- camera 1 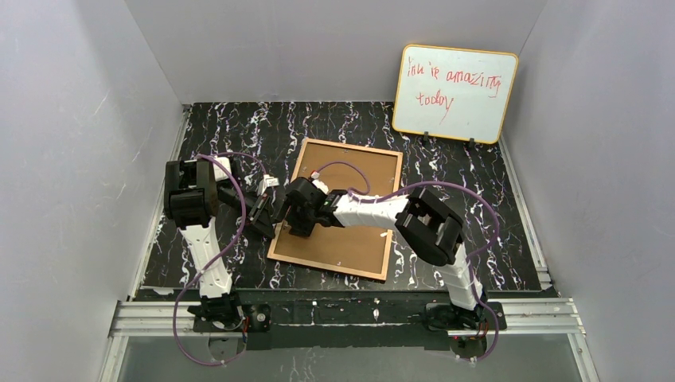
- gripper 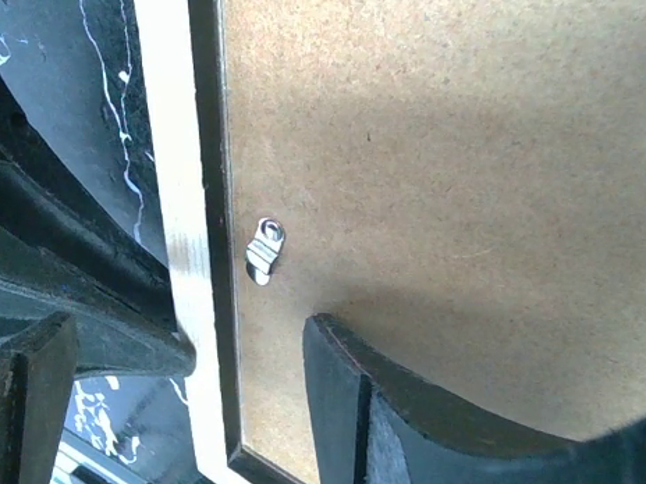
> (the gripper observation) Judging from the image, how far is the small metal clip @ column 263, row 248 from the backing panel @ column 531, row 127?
70 millimetres
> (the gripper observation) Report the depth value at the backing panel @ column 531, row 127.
108 millimetres
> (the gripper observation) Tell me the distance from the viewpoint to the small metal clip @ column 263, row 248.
153 millimetres
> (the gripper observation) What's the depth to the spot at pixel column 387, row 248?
132 millimetres
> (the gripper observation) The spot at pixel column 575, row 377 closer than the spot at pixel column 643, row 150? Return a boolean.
False
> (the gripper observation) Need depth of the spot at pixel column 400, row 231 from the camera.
128 millimetres
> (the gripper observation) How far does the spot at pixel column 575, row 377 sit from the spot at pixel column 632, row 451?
86 millimetres
